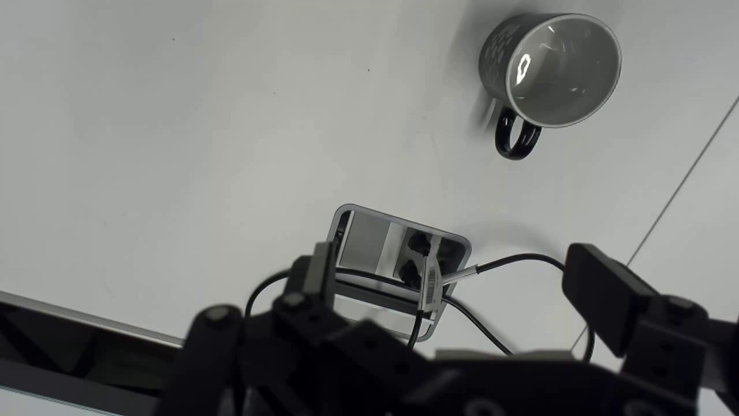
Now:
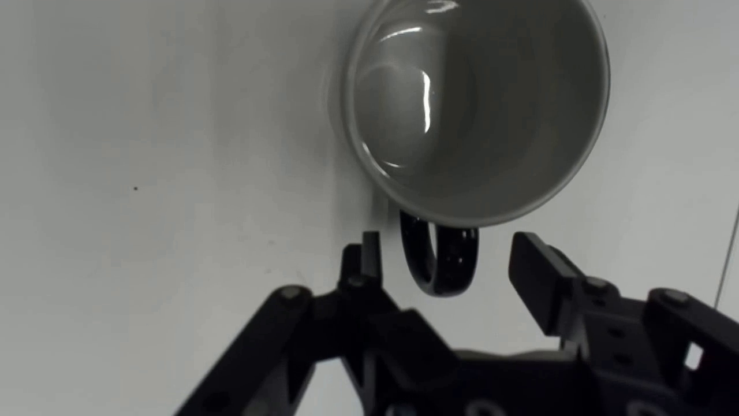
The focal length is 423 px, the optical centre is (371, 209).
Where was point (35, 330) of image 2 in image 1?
[297, 130]
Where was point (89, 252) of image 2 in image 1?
[336, 97]
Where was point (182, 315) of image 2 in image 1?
[369, 144]
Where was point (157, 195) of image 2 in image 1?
[379, 77]
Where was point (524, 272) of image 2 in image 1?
on the gripper
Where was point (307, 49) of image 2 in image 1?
[482, 19]
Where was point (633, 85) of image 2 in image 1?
[654, 85]
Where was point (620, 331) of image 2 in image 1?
on the gripper
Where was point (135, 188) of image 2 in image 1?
[369, 70]
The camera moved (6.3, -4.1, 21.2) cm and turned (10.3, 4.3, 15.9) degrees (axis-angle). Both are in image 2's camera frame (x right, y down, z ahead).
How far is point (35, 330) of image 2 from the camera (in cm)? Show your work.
Same point in image 1: (297, 130)
Lens distortion: small
With the camera's turn undone = (297, 130) rotated by (-10.3, -4.3, -15.9) degrees = (257, 233)
Disparity in x = 257 - 35 = 222 px
Pixels from centre = 257 - 371 = -114 px
Depth = (focal length × move right - pixels from centre × move ahead) / disparity = (423 × 6.3 - (-114) × 21.2) / 222 = (2664.9 - (-2416.8)) / 222 = 5081.7 / 222 = 22.9 cm
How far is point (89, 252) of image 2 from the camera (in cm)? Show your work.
Same point in image 1: (336, 97)
Lens distortion: small
With the camera's turn undone = (336, 97) rotated by (-10.3, -4.3, -15.9) degrees = (287, 192)
Disparity in x = 287 - 89 = 198 px
Pixels from centre = 287 - 371 = -84 px
Depth = (focal length × move right - pixels from centre × move ahead) / disparity = (423 × 6.3 - (-84) × 21.2) / 198 = (2664.9 - (-1780.8)) / 198 = 4445.7 / 198 = 22.5 cm
